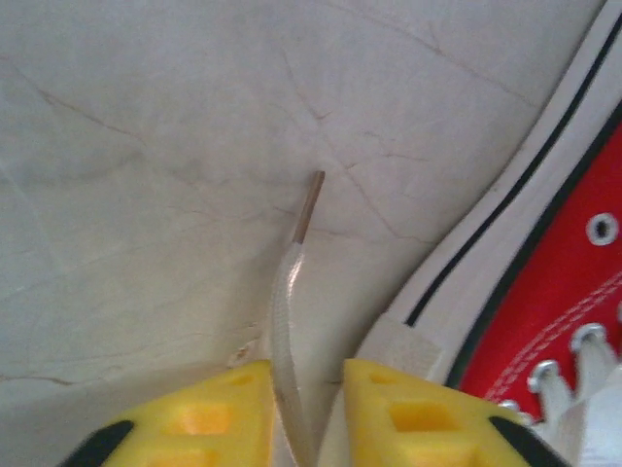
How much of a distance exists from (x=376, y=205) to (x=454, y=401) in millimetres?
53

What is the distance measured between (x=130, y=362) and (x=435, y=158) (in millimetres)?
95

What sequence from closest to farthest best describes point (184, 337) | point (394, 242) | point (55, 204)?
point (55, 204), point (184, 337), point (394, 242)

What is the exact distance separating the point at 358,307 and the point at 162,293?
0.189 ft

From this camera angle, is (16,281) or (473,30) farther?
(473,30)

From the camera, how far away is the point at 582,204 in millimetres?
98

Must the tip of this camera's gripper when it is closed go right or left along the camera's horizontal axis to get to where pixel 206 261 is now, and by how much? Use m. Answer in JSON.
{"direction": "left", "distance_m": 0.022}

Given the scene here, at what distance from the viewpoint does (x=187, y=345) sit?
8.7cm

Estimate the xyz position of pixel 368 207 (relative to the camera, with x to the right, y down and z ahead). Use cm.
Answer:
(1.7, -0.7, 10.3)

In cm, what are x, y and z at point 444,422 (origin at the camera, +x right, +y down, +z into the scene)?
(2.4, 3.3, 6.6)

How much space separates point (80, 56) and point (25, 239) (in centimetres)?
3.2

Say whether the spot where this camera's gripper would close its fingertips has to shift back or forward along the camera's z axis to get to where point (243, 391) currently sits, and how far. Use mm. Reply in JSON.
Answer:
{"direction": "back", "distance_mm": 19}

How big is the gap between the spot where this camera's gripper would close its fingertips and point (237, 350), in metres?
0.019

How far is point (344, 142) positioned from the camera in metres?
0.092

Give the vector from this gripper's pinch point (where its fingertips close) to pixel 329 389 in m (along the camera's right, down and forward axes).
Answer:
(0.007, 0.013, 0.026)

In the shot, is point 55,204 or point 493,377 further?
point 493,377

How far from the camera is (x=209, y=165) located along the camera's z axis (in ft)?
0.251

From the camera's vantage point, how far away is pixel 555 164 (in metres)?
0.113

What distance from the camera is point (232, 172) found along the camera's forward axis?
0.262 feet

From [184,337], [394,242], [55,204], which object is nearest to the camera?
[55,204]

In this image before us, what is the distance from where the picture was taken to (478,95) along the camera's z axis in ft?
0.369

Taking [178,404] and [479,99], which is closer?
[178,404]

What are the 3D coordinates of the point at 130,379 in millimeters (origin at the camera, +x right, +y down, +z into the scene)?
(-38, 32, 82)

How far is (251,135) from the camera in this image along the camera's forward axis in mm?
79

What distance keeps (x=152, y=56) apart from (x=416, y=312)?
8.7 cm

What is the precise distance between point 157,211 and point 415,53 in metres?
0.073

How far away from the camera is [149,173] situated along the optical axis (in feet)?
0.233
